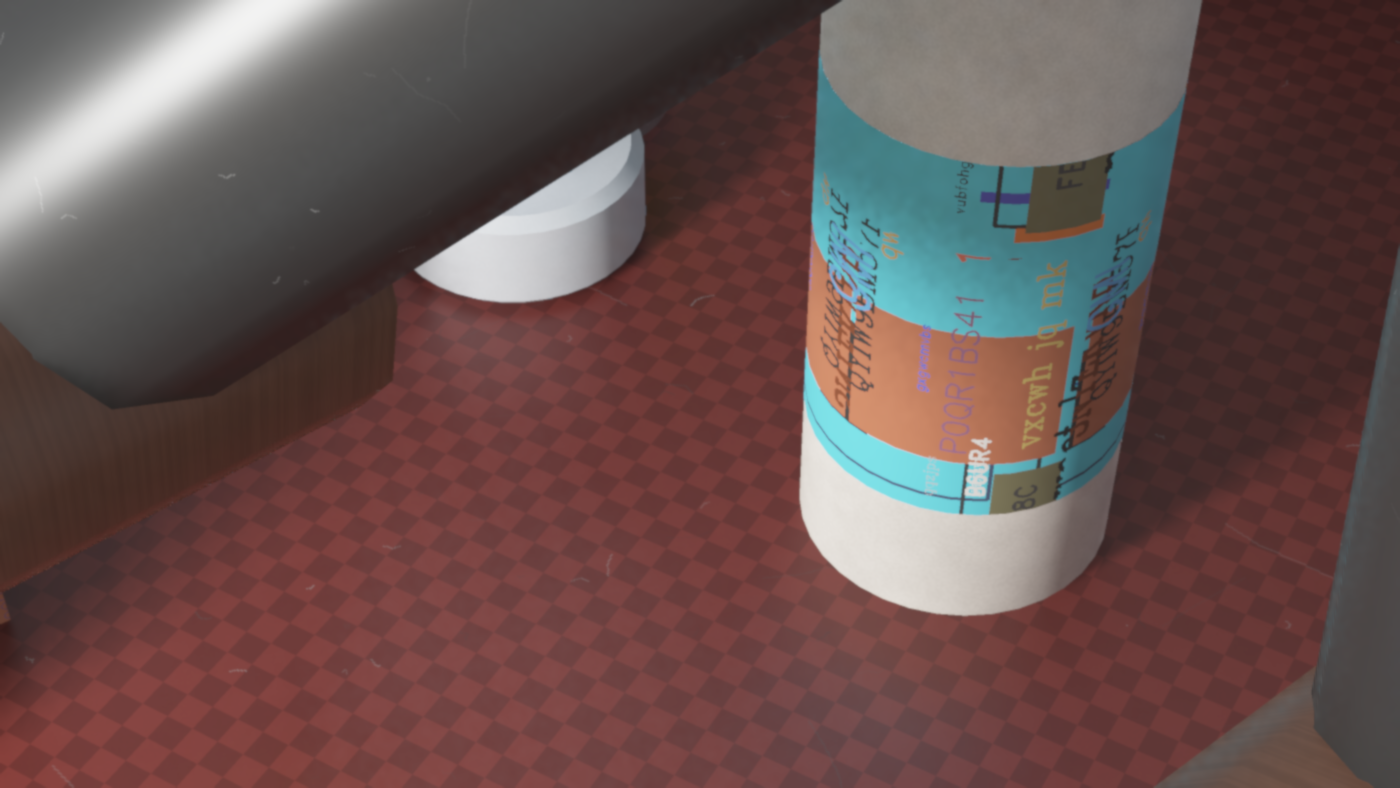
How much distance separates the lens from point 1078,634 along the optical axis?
24.29 inches

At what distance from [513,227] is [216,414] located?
35.5 centimetres

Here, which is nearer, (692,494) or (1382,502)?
(1382,502)

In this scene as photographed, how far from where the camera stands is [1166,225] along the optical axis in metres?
0.742

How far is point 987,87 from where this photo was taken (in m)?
0.501

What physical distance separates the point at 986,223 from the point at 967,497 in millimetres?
92

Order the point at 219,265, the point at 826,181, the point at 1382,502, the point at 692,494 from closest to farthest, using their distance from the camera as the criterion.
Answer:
the point at 219,265
the point at 1382,502
the point at 826,181
the point at 692,494

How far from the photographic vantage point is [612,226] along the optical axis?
70.7 centimetres

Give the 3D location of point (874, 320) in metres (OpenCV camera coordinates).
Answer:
(0.043, -0.018, 0.562)

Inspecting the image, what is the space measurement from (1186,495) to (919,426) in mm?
117

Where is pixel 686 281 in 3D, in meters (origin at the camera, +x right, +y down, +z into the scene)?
(-0.004, -0.036, 0.722)

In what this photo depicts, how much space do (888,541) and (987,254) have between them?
10.7 cm

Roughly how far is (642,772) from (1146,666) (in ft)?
0.455

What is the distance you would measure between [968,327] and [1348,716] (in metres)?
0.209

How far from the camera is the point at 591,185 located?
701 mm

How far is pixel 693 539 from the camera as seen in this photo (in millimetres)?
642

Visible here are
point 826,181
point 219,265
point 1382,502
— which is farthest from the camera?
point 826,181

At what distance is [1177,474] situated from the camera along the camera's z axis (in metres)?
0.661

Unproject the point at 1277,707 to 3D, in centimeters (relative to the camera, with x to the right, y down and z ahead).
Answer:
(9.8, 5.3, 38.7)

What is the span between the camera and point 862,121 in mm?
527

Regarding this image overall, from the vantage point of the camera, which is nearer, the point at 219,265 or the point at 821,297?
the point at 219,265

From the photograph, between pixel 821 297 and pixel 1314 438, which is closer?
pixel 821 297

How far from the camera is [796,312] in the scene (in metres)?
0.711
